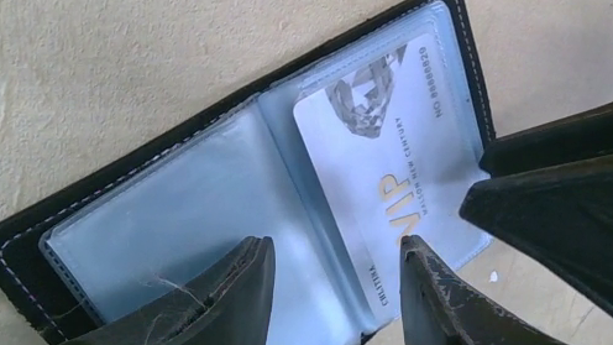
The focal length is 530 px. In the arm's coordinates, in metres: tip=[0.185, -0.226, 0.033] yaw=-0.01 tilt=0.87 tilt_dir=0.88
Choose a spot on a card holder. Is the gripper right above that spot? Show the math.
Card holder: at (221, 183)
Spot straight below the gripper: (305, 233)
Gap right in the image ≈ -0.025 m
Gap up in the image ≈ 0.019 m
Image right, in the arm's axes = (cos(yaw), sin(yaw)) = (cos(-0.01), sin(-0.01)) = (1.000, -0.010)
Image up, in the arm's axes = (-sin(yaw), cos(yaw)) = (0.010, 1.000)
Move = gap right × image right + gap up × image up = -0.025 × (1.000, -0.010) + 0.019 × (0.010, 1.000) = (-0.025, 0.019) m
New position = tip + move = (0.185, -0.226) + (-0.025, 0.019) = (0.160, -0.207) m
Distance to move = √((-0.025)² + 0.019²) = 0.031 m
Lined up (within 0.02 m)? 0.031 ≥ 0.02, so no
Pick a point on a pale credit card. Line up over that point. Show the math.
Pale credit card: at (388, 150)
Spot straight below the gripper: (305, 233)
Gap right in the image ≈ 0.029 m
Gap up in the image ≈ 0.023 m
Image right, in the arm's axes = (cos(yaw), sin(yaw)) = (cos(-0.01), sin(-0.01)) = (1.000, -0.010)
Image up, in the arm's axes = (-sin(yaw), cos(yaw)) = (0.010, 1.000)
Move = gap right × image right + gap up × image up = 0.029 × (1.000, -0.010) + 0.023 × (0.010, 1.000) = (0.029, 0.023) m
New position = tip + move = (0.185, -0.226) + (0.029, 0.023) = (0.214, -0.203) m
Distance to move = √(0.029² + 0.023²) = 0.037 m
Already lined up (within 0.02 m)? 0.037 ≥ 0.02, so no
